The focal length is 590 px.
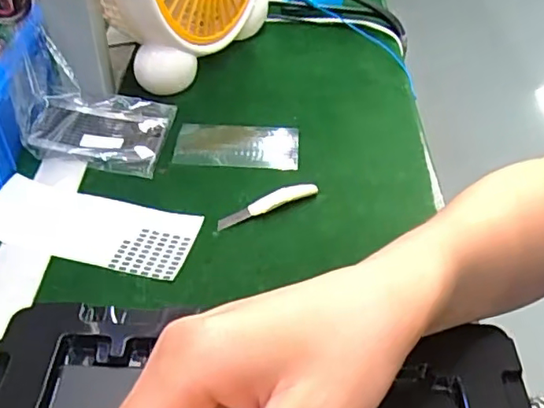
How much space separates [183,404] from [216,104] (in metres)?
0.409

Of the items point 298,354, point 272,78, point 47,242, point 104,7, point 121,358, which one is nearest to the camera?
point 298,354

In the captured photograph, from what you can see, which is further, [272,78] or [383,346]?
[272,78]

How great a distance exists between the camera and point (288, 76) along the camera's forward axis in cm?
61.2

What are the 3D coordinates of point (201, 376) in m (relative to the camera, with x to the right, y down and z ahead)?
(-0.021, 0.052, 0.178)

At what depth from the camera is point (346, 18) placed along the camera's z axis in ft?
2.283

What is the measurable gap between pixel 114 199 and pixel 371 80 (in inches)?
11.68

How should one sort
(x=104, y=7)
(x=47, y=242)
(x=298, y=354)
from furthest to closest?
(x=104, y=7), (x=47, y=242), (x=298, y=354)

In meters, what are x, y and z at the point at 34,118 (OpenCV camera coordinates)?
(-0.197, -0.071, 0.484)

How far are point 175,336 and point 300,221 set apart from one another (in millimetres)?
280

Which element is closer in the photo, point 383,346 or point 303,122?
point 383,346

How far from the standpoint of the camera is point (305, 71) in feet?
2.026

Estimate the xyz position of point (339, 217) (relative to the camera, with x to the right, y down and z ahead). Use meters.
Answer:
(0.053, 0.011, 0.461)

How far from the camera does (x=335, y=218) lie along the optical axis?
18.09 inches

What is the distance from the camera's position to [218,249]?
1.414 feet

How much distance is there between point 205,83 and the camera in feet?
1.883

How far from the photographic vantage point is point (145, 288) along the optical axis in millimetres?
406

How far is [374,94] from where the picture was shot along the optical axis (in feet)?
1.937

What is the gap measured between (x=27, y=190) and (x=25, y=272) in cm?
8.5

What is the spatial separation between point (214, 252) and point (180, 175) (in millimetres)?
93

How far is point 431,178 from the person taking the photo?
0.500 metres

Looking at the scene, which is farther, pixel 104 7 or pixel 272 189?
pixel 104 7

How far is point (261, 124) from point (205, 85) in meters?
0.072
